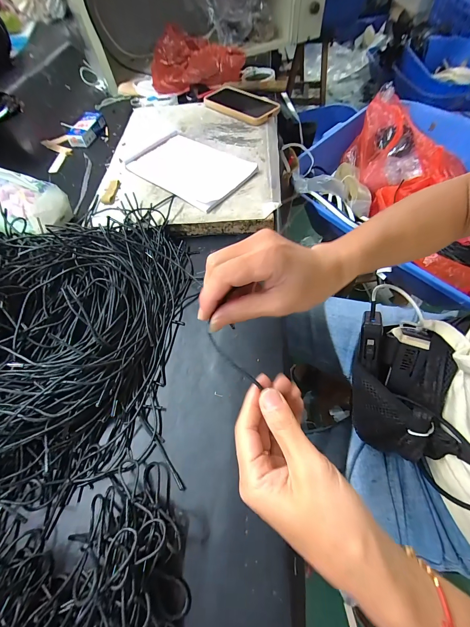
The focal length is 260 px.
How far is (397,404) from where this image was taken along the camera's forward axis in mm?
303

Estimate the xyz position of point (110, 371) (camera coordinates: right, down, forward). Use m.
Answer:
(-0.133, 0.061, 0.276)

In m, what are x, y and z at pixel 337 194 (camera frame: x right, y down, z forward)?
(0.240, -0.280, 0.608)

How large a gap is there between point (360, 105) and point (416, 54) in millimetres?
385

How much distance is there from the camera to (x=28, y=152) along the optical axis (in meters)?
0.58

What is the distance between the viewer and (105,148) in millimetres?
579

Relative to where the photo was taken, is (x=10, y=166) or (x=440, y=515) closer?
(x=440, y=515)

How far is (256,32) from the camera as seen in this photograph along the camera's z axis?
2.414ft

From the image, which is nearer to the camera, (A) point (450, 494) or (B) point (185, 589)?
(B) point (185, 589)

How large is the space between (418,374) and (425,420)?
0.07m

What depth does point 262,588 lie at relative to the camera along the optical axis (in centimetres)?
20.1

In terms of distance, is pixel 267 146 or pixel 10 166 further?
pixel 10 166

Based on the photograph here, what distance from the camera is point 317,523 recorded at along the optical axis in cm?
14.3

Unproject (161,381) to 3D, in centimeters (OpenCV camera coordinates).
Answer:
(-8.4, 7.7, 29.3)

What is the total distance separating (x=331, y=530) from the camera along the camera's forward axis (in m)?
0.14

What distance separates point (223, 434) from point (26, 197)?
0.41m

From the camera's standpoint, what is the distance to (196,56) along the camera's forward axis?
69.6 centimetres

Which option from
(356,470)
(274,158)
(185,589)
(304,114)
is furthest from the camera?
(304,114)

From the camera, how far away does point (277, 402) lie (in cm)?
18.9

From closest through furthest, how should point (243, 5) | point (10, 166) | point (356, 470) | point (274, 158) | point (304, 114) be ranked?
point (356, 470), point (274, 158), point (10, 166), point (243, 5), point (304, 114)

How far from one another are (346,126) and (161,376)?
2.578 ft

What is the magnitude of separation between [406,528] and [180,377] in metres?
0.31

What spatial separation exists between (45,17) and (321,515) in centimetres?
153.8
